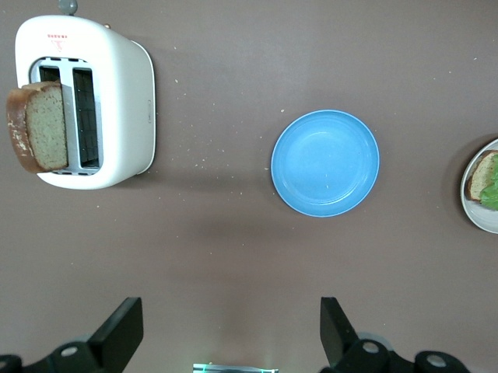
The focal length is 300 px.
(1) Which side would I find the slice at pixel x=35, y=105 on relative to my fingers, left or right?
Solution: left
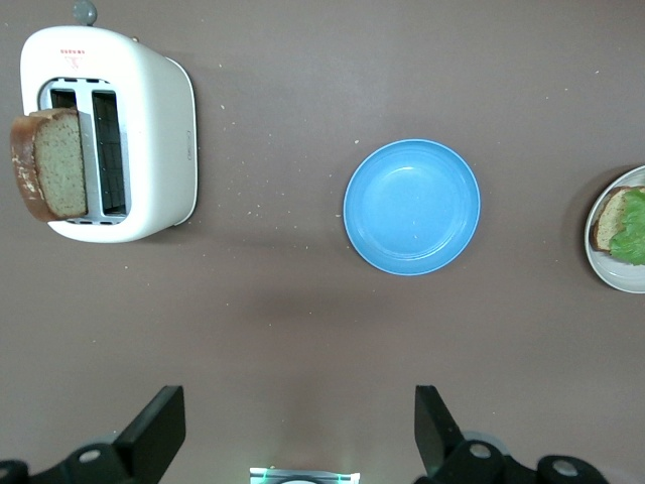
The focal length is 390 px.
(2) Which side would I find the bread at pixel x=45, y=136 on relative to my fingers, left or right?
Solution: left
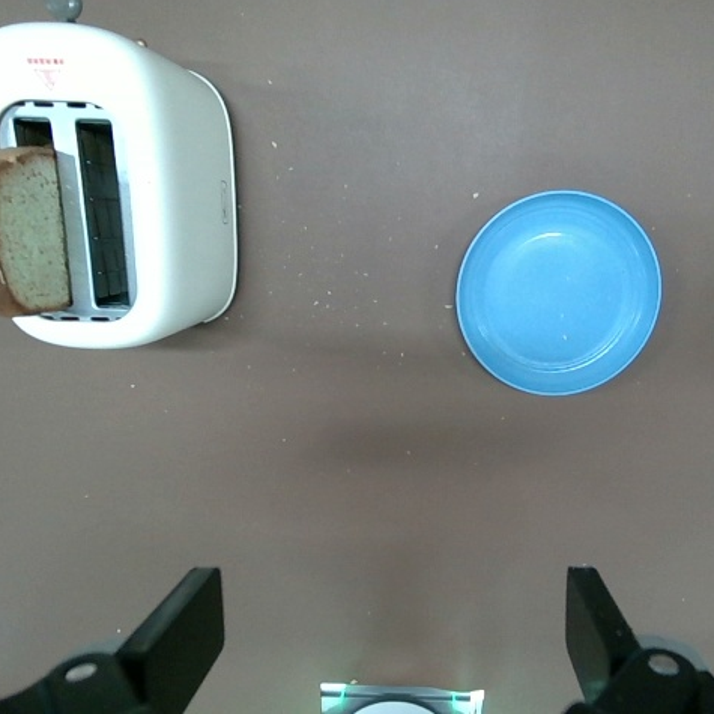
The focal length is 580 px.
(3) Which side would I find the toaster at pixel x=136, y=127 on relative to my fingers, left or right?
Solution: left
